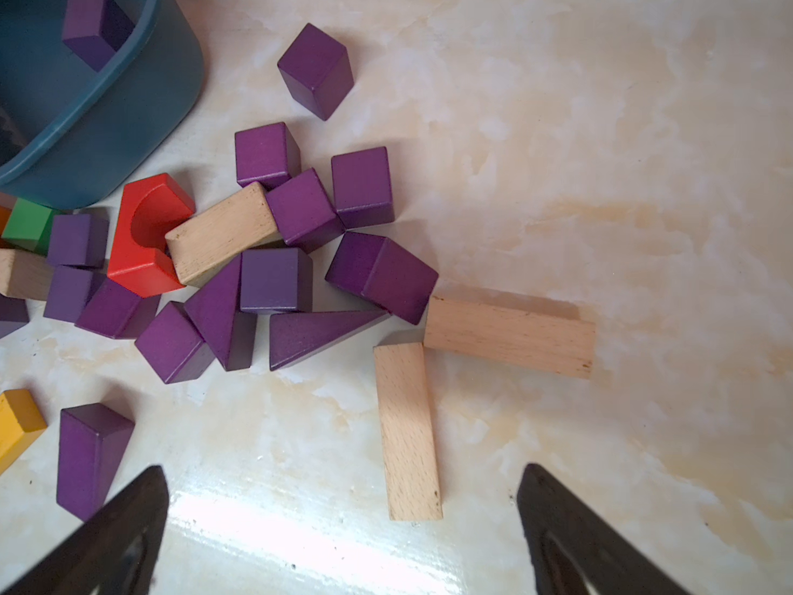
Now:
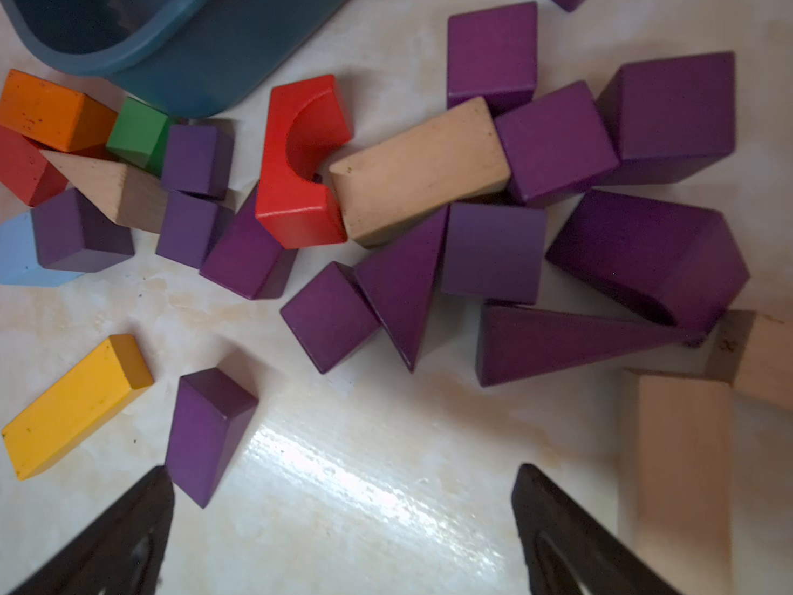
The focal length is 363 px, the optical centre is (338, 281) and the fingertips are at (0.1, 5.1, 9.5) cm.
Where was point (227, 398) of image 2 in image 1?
[103, 422]
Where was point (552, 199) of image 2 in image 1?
[315, 240]
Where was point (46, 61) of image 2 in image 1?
out of view
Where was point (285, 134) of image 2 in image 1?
[131, 216]
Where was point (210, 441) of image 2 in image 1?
[88, 460]
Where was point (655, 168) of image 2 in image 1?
[367, 214]
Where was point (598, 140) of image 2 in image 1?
[322, 202]
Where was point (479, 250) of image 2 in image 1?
[262, 279]
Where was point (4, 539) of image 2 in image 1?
out of view
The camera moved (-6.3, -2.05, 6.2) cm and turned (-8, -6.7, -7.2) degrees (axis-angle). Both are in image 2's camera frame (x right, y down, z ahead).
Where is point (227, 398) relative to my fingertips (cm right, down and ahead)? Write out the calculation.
Match in image 1: (103, 422)
Lens distortion: small
Without the rotation = (103, 422) rotated by (8, 6.7, 7.2) degrees = (155, 335)
Disparity in x = 155 - 227 = -72 px
Pixels from centre = 155 - 338 = -183 px
Depth = (focal length · move right - pixels from centre · move ahead) / disparity = (363 · (-6.3) - (-183) · 6.2) / (-72) = (-2286.9 - (-1134.6)) / (-72) = -1152.3 / (-72) = 16.0 cm
Right of the camera ≈ -4.9 cm
Down from the camera ≈ 4.8 cm
From the fingertips = (right, down, depth) - fingertips = (-4.9, 4.8, 16.0) - (0.1, 5.1, 9.5) = (-5.0, -0.3, 6.5) cm
Between the fingers? no
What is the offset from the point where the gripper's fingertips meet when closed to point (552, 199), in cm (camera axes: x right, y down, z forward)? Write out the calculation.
Match in image 1: (315, 240)
Lens distortion: small
Without the rotation = (315, 240) rotated by (8, 6.7, 7.2) degrees = (366, 188)
Disparity in x = 366 - 552 = -186 px
Pixels from centre = 366 - 338 = 28 px
Depth = (focal length · move right - pixels from centre · move ahead) / disparity = (363 · (-6.3) - 28 · 6.2) / (-186) = (-2286.9 - 173.6) / (-186) = -2460.5 / (-186) = 13.2 cm
Right of the camera ≈ 7.8 cm
Down from the camera ≈ -2.8 cm
From the fingertips = (right, down, depth) - fingertips = (7.8, -2.8, 13.2) - (0.1, 5.1, 9.5) = (7.7, -7.9, 3.7) cm
Between the fingers? no
